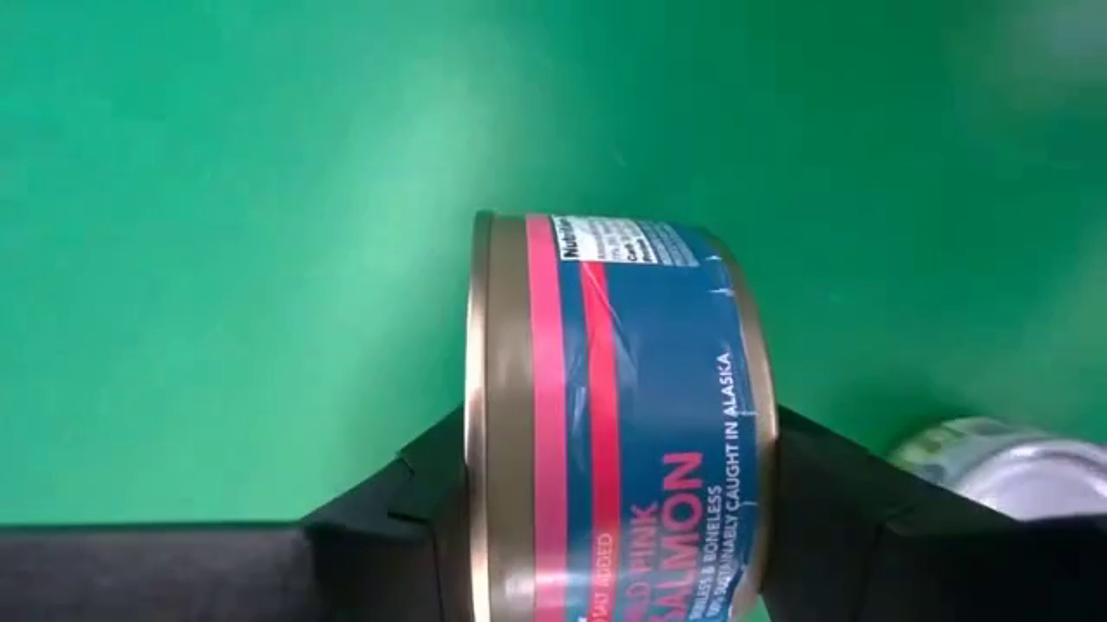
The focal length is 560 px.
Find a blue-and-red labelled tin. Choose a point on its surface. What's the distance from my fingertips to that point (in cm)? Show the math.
Where the fingertips would meet: at (611, 415), depth ≈ 11.0 cm
Blue-and-red labelled tin: at (620, 408), depth ≈ 7.4 cm
Forward = object depth - fingertip depth = 7.4 - 11.0 = -3.6 cm
Right of the fingertips ≈ -0.2 cm
Down from the fingertips ≈ -0.7 cm
Distance = sqrt(forward^2 + right^2 + down^2) = sqrt((-3.6)^2 + (-0.2)^2 + (-0.7)^2) = 3.7 cm
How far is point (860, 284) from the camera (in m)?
0.188
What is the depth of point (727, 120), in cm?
18.0
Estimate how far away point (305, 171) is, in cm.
16.8
